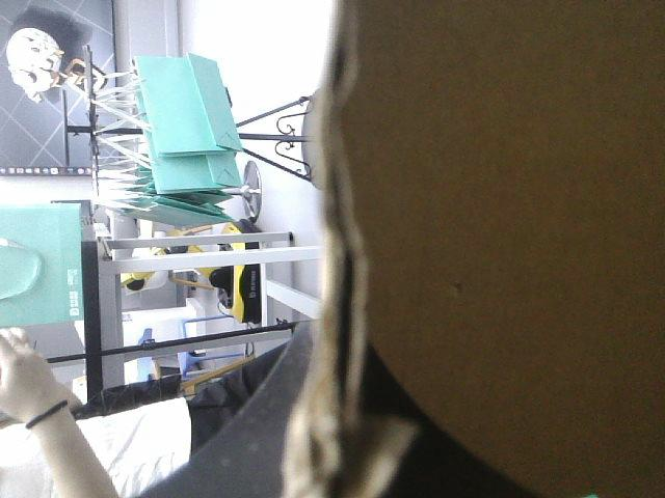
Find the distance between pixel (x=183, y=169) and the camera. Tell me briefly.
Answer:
About 2.08 meters from the camera.
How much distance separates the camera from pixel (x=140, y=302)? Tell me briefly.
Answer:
Roughly 5.63 meters.
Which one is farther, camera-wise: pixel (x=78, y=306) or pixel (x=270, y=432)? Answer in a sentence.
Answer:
My answer is pixel (x=78, y=306).
